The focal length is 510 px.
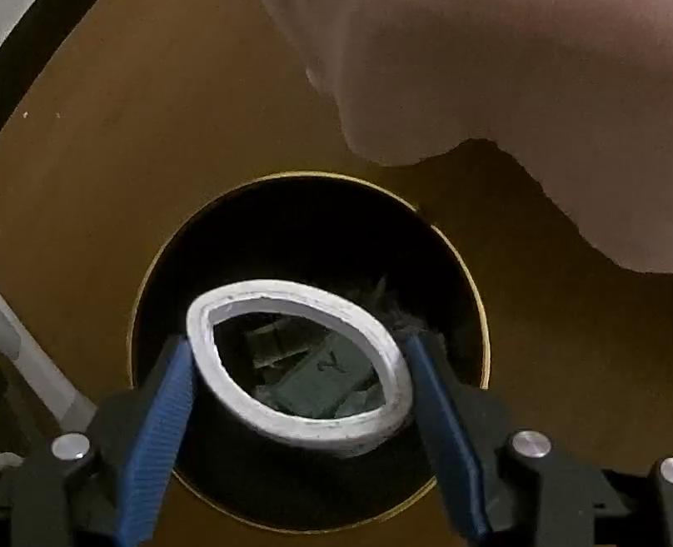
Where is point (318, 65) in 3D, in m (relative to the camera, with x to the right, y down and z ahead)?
(-0.013, -0.160, 0.371)

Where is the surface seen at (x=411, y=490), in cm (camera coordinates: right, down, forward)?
(4.9, 13.9, 30.3)

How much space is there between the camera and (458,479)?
3.22 inches

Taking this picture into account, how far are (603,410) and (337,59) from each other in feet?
1.423

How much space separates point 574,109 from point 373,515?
10.27 inches

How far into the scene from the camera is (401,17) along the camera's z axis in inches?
8.63

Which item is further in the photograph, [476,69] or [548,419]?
[548,419]

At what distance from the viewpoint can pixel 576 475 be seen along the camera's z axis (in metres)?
0.072

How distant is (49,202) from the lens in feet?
2.214

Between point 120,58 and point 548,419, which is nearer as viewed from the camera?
point 548,419

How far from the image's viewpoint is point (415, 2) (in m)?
0.206

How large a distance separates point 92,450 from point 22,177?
79.6 cm

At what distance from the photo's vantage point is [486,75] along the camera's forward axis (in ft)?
0.766

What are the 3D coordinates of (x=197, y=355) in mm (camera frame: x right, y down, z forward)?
(-34, 21, 123)

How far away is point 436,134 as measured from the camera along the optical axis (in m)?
0.334

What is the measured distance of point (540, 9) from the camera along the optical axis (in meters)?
0.174

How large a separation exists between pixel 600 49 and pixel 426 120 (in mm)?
154

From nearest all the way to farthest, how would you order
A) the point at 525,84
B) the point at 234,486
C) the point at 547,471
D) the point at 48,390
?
the point at 547,471, the point at 525,84, the point at 234,486, the point at 48,390

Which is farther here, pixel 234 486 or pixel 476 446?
pixel 234 486

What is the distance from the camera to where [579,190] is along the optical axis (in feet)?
0.893

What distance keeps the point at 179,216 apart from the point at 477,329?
0.437 meters

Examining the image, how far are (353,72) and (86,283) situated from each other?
50.5cm

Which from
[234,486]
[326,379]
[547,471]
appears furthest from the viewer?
[326,379]
